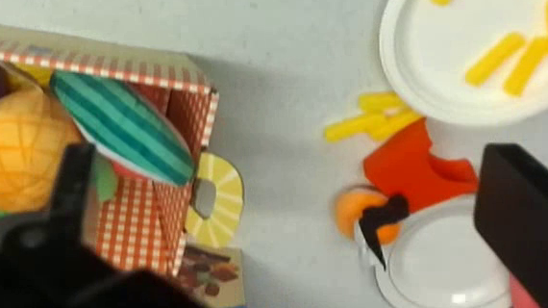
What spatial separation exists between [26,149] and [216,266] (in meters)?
0.255

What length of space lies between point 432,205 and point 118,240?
277 millimetres

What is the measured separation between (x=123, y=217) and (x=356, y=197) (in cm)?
20.6

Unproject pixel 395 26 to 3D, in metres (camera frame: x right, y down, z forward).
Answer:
(0.094, -0.101, 0.573)

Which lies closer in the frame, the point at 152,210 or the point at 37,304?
the point at 37,304

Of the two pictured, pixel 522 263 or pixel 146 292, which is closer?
pixel 146 292

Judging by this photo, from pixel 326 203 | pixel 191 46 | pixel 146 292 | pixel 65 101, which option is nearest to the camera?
pixel 146 292

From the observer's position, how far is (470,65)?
0.609m

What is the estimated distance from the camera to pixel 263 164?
2.145ft

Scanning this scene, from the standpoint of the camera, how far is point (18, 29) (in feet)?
1.811

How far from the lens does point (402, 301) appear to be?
0.741m

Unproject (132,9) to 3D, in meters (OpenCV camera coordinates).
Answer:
(-0.114, -0.118, 0.559)

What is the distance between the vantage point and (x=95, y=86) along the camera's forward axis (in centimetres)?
49.2

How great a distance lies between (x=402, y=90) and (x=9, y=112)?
1.036 ft

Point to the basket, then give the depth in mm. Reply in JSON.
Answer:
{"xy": [65, 48], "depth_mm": 513}

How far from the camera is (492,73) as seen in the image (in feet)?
2.004

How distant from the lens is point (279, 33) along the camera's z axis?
584mm

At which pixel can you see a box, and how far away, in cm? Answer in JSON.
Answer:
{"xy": [217, 276], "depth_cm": 66.5}

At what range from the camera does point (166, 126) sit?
496 mm
